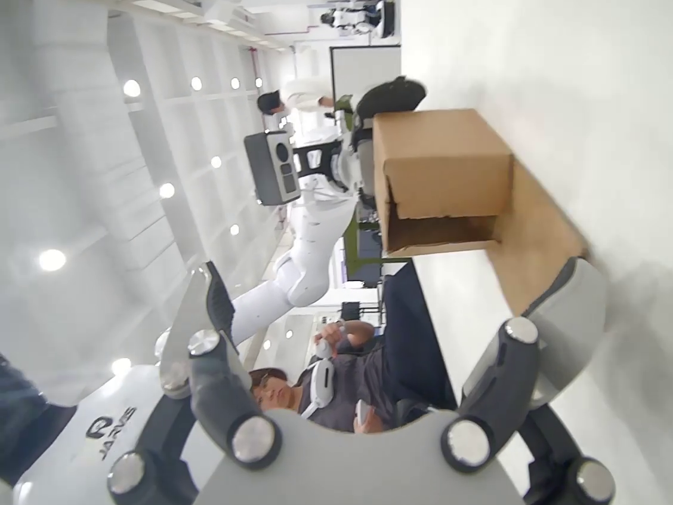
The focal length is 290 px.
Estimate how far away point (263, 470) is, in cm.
5.3
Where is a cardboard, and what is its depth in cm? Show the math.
Location: (451, 187)
Edge pixels: (403, 256), (513, 155)
Size in the image = √((513 − 403)² + (256 − 155)²) = 149 px
True size ≈ 9.3 cm
Distance from the camera = focal length × true size / size in the image = 290 × 9.3 / 149 = 18.1 cm
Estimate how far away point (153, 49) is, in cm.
452.8
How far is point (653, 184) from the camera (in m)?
0.08
